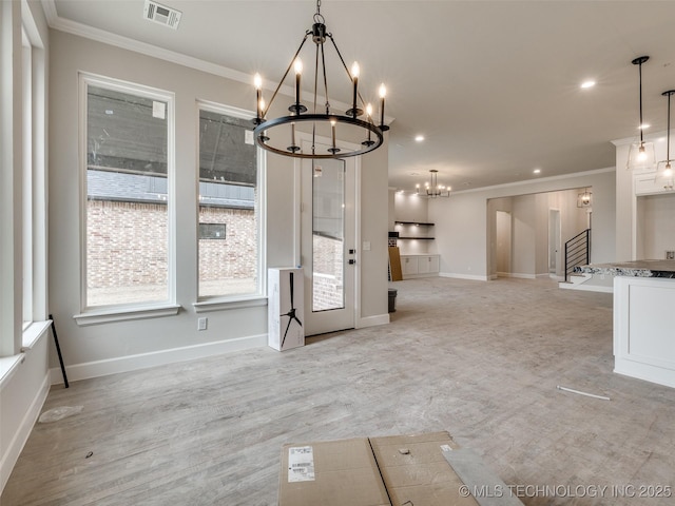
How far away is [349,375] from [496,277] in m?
9.54

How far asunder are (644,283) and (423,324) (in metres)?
2.56

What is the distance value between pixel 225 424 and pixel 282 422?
1.23ft

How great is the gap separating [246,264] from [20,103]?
88.3 inches

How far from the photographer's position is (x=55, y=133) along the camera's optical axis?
8.87ft

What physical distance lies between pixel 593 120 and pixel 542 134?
718 mm

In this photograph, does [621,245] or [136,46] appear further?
[621,245]

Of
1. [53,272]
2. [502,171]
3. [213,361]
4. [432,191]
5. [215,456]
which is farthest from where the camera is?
[432,191]

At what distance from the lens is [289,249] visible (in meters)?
3.91

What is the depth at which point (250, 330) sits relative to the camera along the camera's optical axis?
3.68 metres

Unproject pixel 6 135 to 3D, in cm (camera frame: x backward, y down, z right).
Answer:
(-180, -65, -183)

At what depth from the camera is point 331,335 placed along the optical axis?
417 cm

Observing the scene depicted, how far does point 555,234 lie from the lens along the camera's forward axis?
11.9 metres

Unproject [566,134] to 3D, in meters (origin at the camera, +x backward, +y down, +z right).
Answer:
(-5.47, -2.00, 3.86)

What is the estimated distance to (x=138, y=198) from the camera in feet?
10.2

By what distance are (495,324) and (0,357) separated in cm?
520

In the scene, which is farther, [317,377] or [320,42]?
[317,377]

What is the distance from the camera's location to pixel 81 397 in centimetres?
249

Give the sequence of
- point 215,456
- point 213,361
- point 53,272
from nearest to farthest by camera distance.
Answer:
point 215,456 < point 53,272 < point 213,361

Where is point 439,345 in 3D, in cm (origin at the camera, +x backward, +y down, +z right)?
(-383, 109, 120)

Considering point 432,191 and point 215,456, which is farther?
point 432,191

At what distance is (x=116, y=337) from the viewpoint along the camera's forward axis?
296cm

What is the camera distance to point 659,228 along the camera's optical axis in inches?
231
